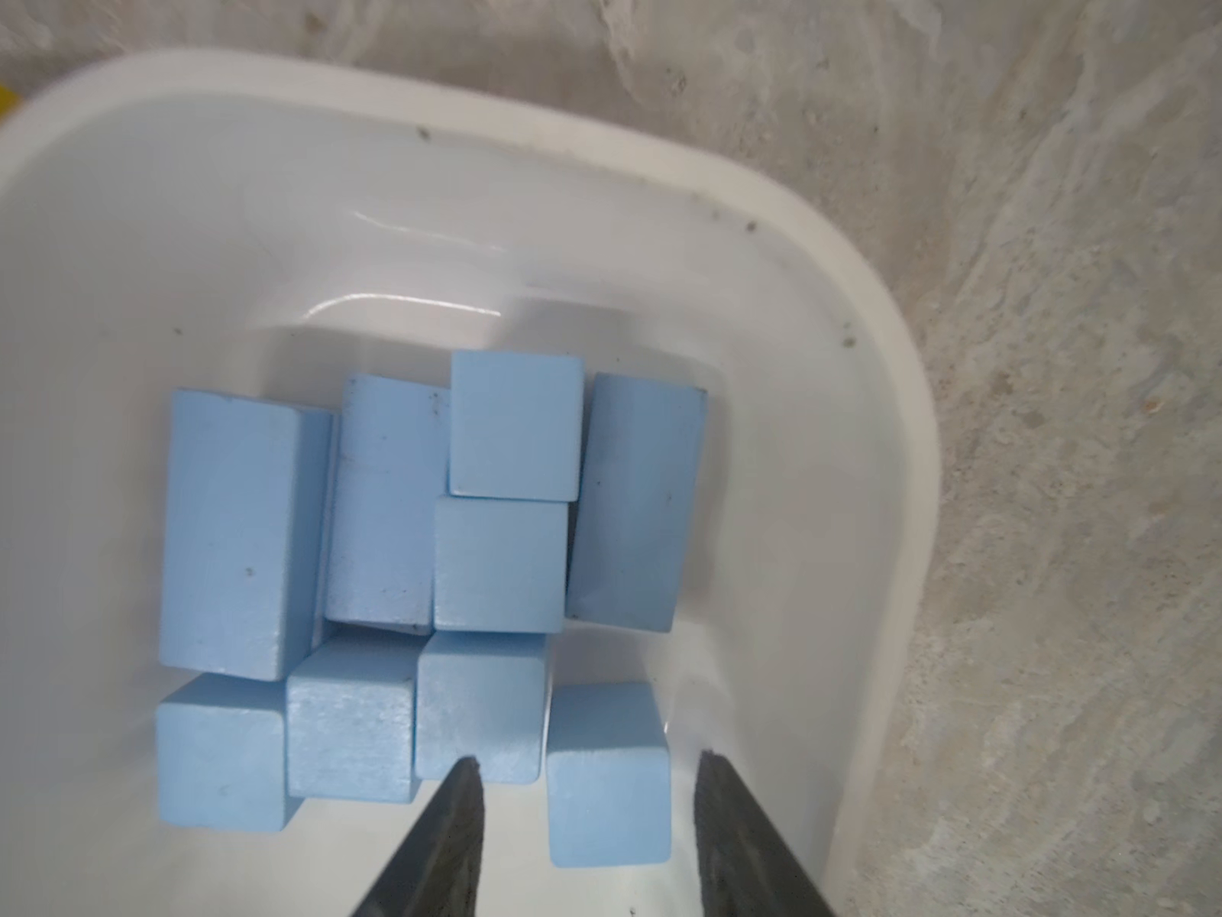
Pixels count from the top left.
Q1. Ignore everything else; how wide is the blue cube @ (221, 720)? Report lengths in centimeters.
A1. Somewhere near 3.0 cm.

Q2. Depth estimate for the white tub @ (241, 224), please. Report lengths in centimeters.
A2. Looks like 10.8 cm.

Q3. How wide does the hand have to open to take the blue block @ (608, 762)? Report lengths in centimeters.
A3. About 3.0 cm across.

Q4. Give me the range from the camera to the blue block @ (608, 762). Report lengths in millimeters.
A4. Around 123 mm.

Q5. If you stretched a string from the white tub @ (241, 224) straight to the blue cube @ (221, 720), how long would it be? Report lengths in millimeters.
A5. Approximately 106 mm.

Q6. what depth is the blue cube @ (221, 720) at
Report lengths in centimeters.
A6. It's 12.3 cm away.

